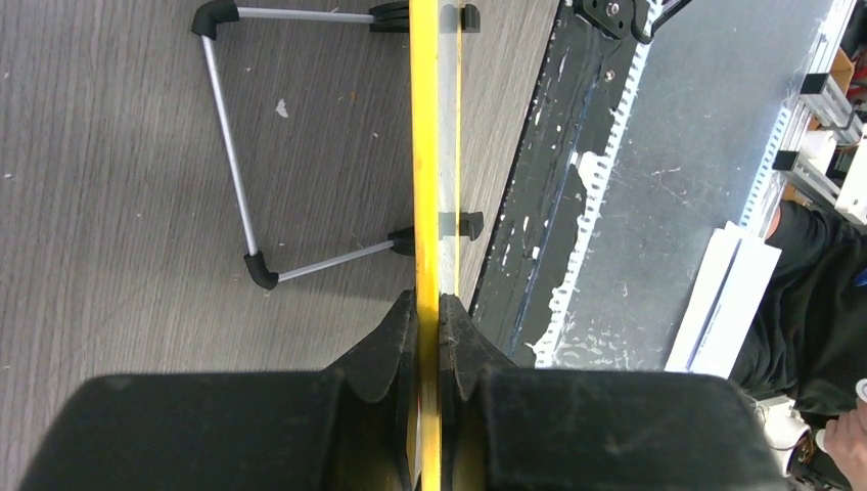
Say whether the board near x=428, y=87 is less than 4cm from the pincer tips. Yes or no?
no
